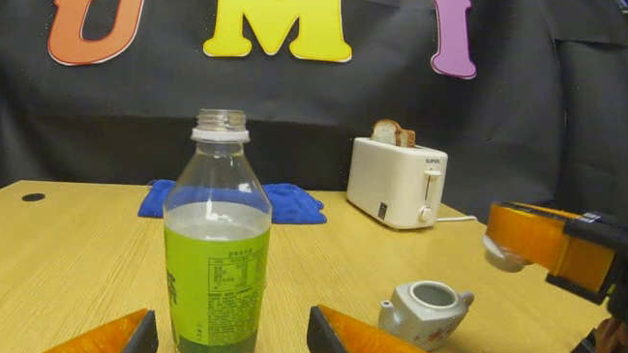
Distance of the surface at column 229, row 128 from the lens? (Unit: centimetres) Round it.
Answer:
About 14cm.
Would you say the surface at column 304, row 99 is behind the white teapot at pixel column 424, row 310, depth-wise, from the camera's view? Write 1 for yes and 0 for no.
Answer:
1
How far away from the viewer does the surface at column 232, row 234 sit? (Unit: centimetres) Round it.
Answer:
About 13cm.
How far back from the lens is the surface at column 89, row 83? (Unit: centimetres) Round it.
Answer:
About 54cm.
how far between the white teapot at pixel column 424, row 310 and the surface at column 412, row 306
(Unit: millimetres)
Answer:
About 10mm.
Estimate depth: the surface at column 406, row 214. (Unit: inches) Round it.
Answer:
About 20in.
